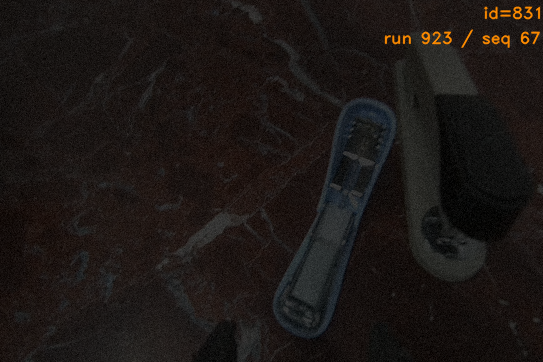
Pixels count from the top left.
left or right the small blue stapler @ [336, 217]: Right.
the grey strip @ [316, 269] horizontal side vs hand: Right.
